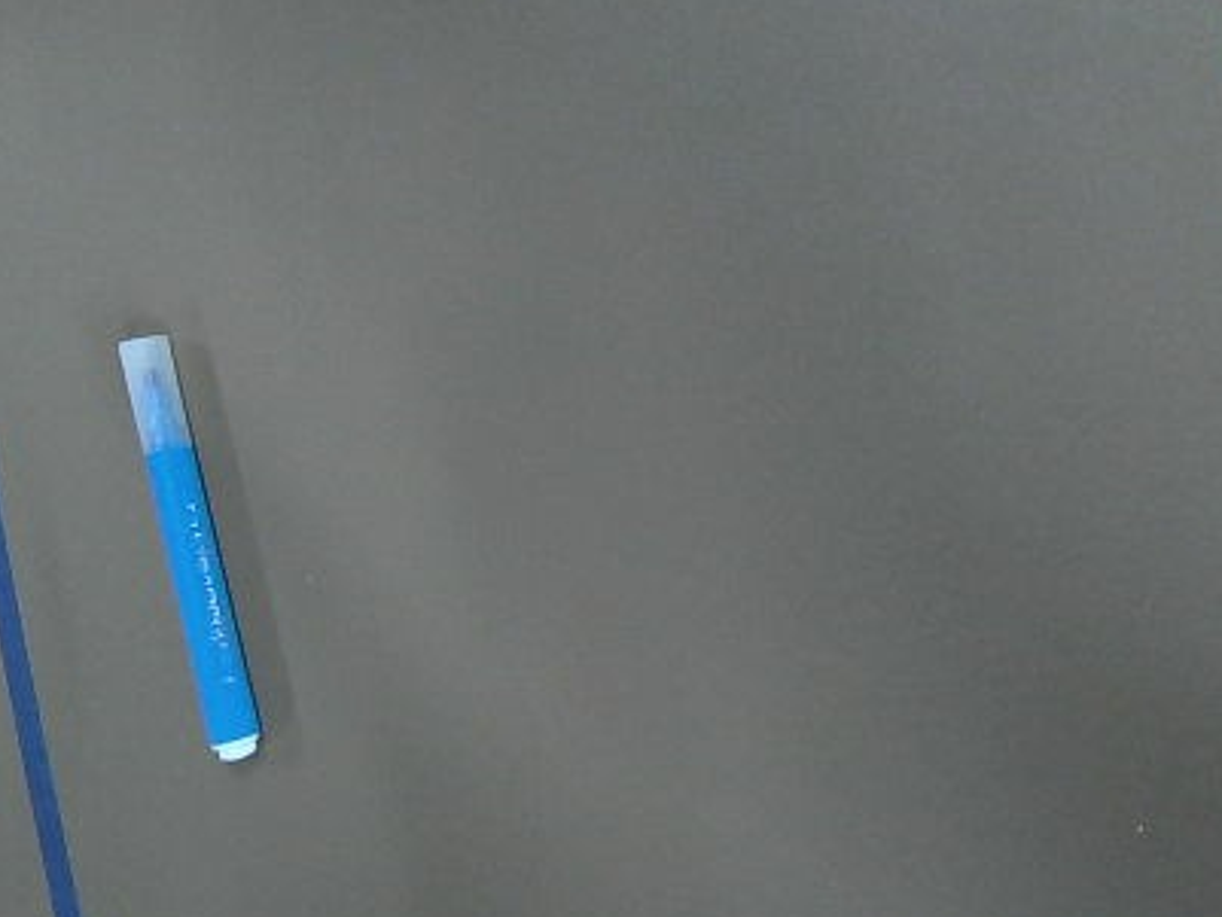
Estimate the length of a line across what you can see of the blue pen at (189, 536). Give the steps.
Actual size ≈ 13.3 cm
Opposite edges: (144, 339), (240, 758)
Apparent size = √((240 − 144)² + (758 − 339)²) = 430 px
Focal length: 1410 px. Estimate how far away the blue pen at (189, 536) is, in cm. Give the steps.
Depth = focal length × actual size / apparent size = 1410 × 13.3 / 430 = 43.6 cm
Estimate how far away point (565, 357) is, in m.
0.406
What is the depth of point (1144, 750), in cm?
36.5
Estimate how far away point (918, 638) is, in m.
0.381
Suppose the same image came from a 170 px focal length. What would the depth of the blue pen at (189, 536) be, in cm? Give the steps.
Depth = focal length × actual size / apparent size = 170 × 13.3 / 430 = 5.3 cm
